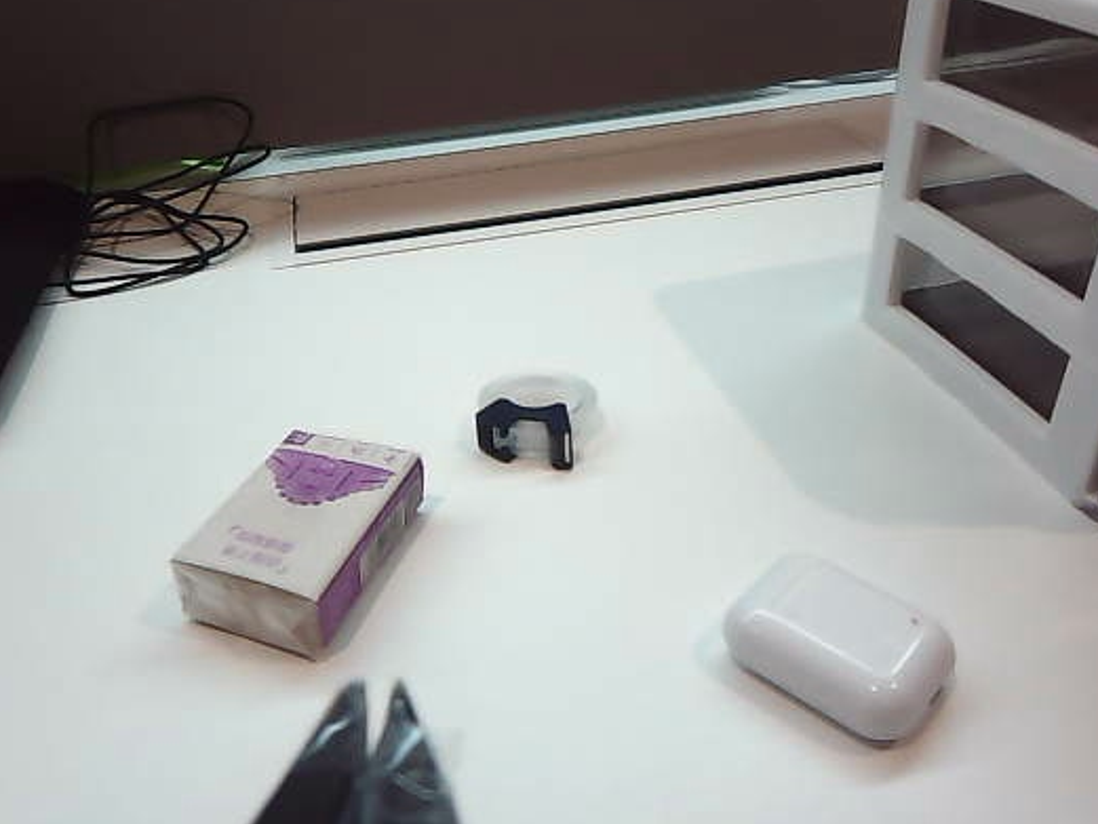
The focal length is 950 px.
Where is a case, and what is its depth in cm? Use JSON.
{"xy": [839, 648], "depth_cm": 25.4}
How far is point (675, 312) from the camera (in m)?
0.461
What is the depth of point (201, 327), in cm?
48.7
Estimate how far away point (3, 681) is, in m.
0.297
